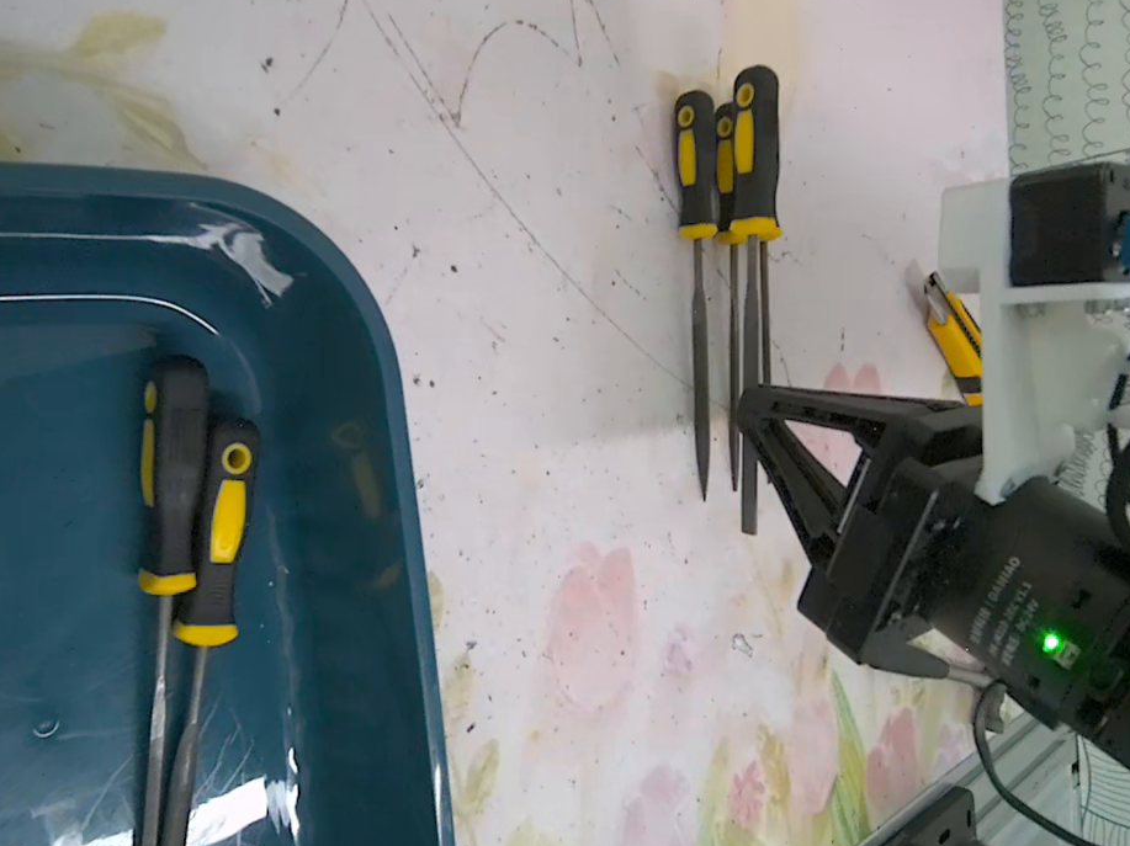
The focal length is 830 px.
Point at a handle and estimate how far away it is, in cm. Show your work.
Location: (210, 623)
Opposite edges: (204, 646), (231, 420)
Size in pixels = sqrt((231 - 204)^2 + (646 - 420)^2) = 228 px
Physical size ≈ 6.1 cm
Distance from the camera = focal length * physical size / size in pixels = 830 * 6.1 / 228 = 22.2 cm
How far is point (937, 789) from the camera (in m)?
0.546
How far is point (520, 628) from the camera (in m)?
0.329
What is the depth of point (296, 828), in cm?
26.6
